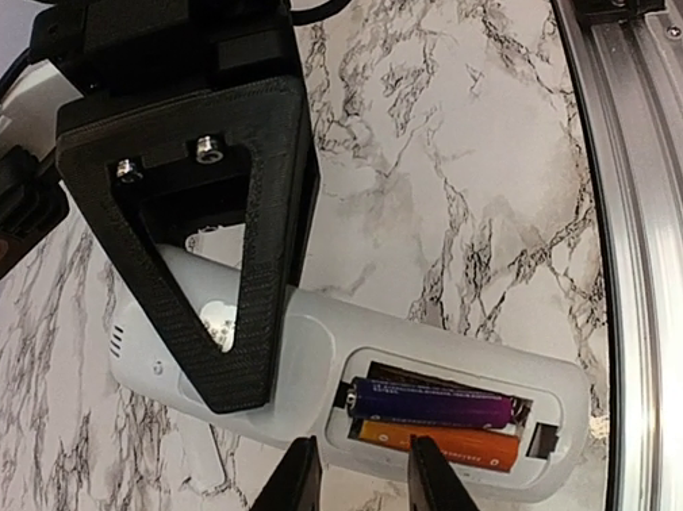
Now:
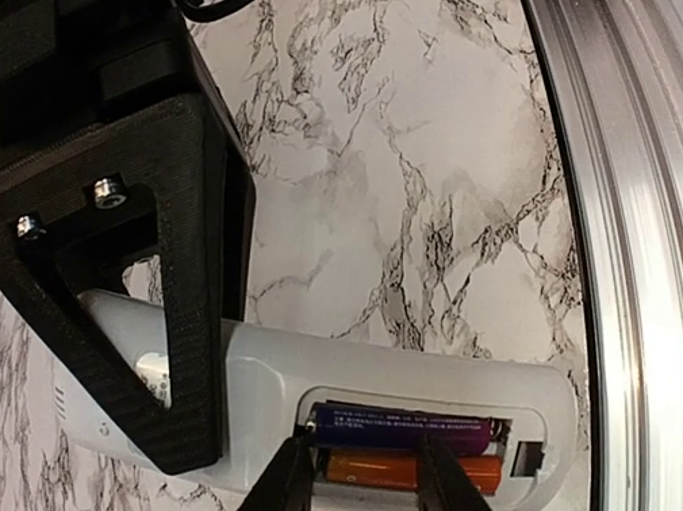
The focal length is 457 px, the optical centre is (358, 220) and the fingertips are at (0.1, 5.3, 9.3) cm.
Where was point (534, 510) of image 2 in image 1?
[545, 494]
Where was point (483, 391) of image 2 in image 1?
[509, 371]
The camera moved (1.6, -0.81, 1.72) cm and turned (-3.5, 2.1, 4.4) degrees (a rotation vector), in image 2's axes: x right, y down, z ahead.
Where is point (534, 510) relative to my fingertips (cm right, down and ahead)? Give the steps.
Same point in image 1: (545, 494)
Lens distortion: significant, but it mostly cancels in the depth
Without the rotation = (545, 494) rotated by (3.5, -2.1, -4.4) degrees = (538, 440)
Shift in y = 440 - 510 = -70 px
Pixels from centre = 440 - 220 = 220 px
Depth = (focal length * move down - pixels from centre * move ahead) / shift = (457 * (-0.81) - 220 * 1.72) / (-70) = (-370.17 - 378.4) / (-70) = -748.57 / (-70) = 10.7 cm
Right of the camera: about 5.1 cm
Down from the camera: about 8.4 cm
From the fingertips = (right, down, depth) - fingertips = (5.1, 8.4, 10.7) - (0.1, 5.3, 9.3) = (5.0, 3.1, 1.4) cm
Between the fingers? no
